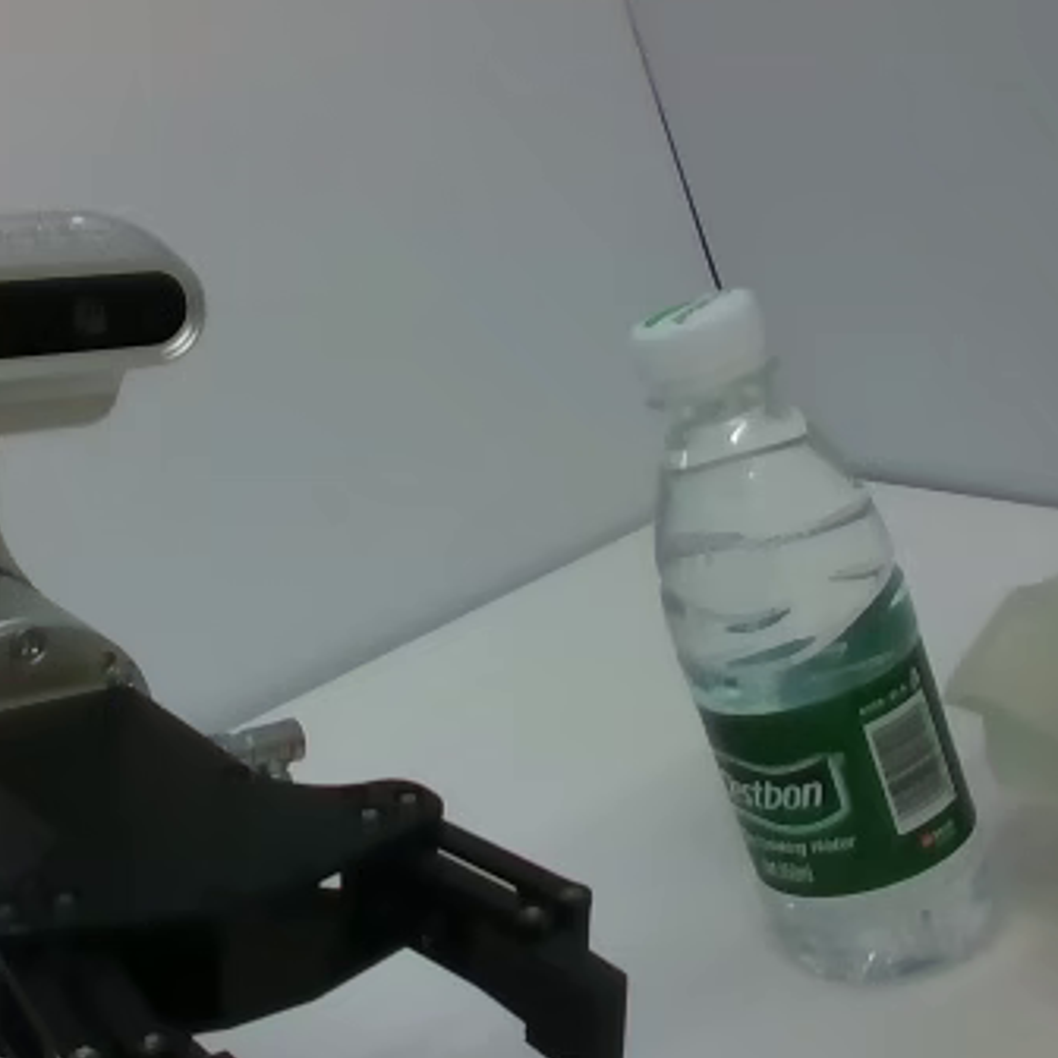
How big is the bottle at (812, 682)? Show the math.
Actual size ≈ 18.3 cm
Edge pixels: (686, 304), (909, 973)
Size in the image = √((909 − 686)² + (973 − 304)²) = 705 px
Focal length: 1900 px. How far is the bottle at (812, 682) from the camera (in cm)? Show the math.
Distance from the camera = focal length × actual size / size in the image = 1900 × 18.3 / 705 = 49.3 cm
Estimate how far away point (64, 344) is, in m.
0.374
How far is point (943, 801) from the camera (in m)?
0.484
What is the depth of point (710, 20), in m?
0.838
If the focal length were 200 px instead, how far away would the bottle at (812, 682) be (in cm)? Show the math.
Distance from the camera = focal length × actual size / size in the image = 200 × 18.3 / 705 = 5.2 cm
